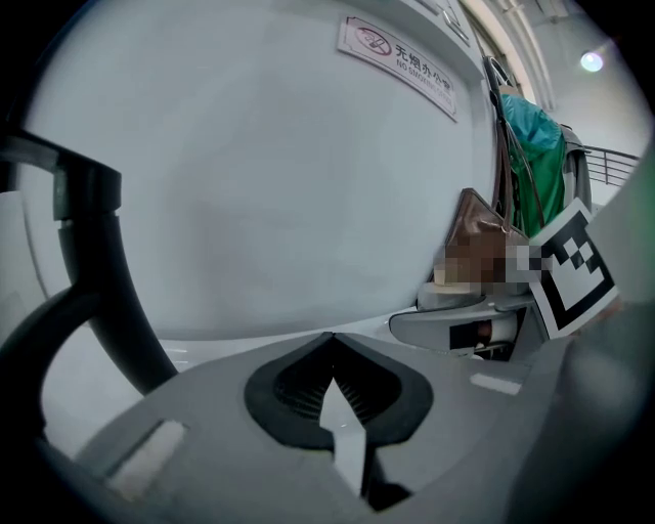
- Determine the additional camera distance of the spot at (402, 290) over the spot at (269, 184).
- Around 4.4 inches deeper.
- Looking at this photo, is the spot at (217, 191) or the spot at (275, 311) farther from where the picture was taken?
- The spot at (275, 311) sits farther back.
- Tell me the depth offset from the spot at (316, 129) to the spot at (252, 336).
- Depth difference is 1.5 inches.
